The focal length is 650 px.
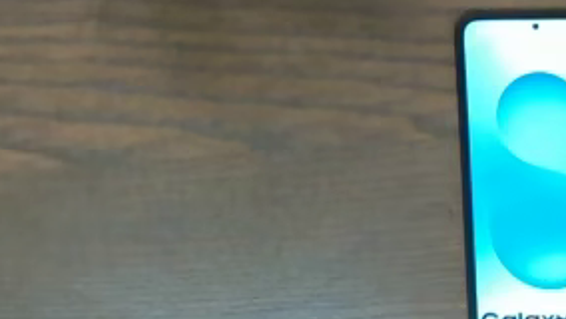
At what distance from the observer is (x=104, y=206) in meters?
0.302

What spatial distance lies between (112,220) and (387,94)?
0.144 metres

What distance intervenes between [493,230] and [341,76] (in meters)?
0.101

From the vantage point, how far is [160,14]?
31.0 centimetres

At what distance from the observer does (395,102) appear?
31.6 centimetres

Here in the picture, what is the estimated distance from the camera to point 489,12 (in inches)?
12.69

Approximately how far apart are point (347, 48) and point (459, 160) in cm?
7.6

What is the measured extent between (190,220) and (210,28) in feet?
0.303

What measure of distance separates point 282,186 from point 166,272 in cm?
6.7

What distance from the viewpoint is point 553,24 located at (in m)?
0.314

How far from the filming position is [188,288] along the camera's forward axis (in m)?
0.302

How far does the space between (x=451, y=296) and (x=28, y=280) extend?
19.7 centimetres

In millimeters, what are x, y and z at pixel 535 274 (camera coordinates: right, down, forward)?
(116, 53, 307)

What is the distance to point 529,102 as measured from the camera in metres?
0.312

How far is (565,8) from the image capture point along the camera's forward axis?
1.068ft

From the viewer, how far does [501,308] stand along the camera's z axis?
0.305m

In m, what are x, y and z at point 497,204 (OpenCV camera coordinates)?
(0.100, 0.021, 0.308)

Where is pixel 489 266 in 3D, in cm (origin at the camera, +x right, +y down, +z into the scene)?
(9.5, 4.9, 30.6)
